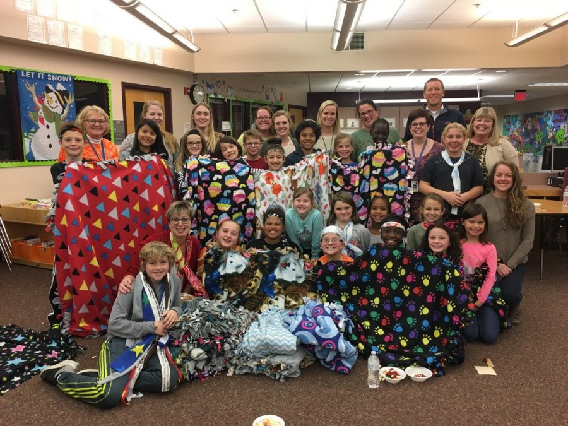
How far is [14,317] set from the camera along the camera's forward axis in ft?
11.7

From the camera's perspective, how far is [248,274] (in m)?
3.06

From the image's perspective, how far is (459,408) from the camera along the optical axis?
87.7 inches

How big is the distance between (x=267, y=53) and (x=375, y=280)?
5.84 metres

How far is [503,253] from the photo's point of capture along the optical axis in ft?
11.1

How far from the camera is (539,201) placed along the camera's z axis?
211 inches

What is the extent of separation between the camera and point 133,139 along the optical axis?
3.71 meters

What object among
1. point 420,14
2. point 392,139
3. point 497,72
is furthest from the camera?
point 497,72

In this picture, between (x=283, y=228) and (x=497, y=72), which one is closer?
(x=283, y=228)

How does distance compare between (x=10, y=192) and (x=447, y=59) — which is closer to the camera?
(x=10, y=192)

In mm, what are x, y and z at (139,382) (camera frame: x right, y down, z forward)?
(-831, 970, 2387)

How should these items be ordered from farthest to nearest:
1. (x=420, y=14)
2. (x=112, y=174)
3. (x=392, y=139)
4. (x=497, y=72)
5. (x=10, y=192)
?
(x=497, y=72) → (x=420, y=14) → (x=10, y=192) → (x=392, y=139) → (x=112, y=174)

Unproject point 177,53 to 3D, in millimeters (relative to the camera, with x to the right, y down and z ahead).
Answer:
(-1837, -2732, 7145)

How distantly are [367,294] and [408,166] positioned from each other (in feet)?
4.08

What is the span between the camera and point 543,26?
5664 millimetres

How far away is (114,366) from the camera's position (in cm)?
234

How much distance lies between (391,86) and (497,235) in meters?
8.58

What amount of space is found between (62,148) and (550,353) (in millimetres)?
3941

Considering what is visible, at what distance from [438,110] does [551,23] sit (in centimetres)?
267

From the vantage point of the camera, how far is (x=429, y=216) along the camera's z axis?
325cm

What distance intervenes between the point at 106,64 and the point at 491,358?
241 inches

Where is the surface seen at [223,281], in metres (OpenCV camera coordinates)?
(-0.45, 0.50, 3.04)
